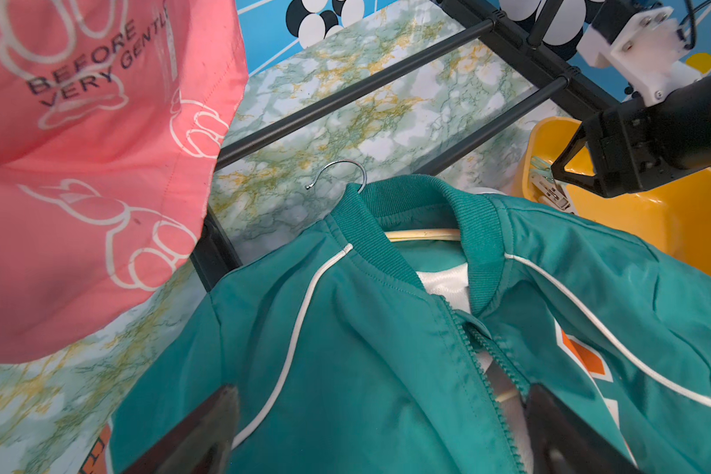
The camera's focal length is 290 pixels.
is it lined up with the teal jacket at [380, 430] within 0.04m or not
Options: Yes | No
No
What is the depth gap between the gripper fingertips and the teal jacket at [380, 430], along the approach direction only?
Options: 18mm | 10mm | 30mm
30mm
